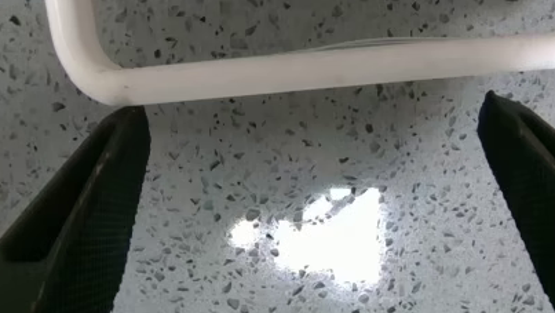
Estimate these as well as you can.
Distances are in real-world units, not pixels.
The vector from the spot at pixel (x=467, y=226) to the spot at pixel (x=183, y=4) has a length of 0.128 metres.
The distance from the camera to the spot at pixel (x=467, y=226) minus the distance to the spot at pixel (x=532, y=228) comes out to 0.066 metres.
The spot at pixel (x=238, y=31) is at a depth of 0.147 metres.
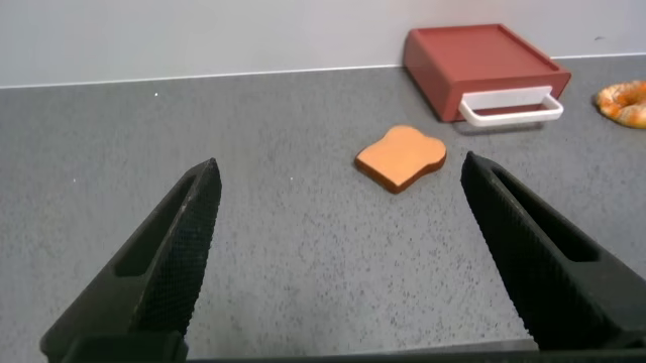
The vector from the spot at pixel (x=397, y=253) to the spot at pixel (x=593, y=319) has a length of 0.318 metres.
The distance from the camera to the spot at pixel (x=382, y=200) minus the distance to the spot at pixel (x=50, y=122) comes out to -0.149 metres.
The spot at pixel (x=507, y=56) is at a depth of 0.561 metres.
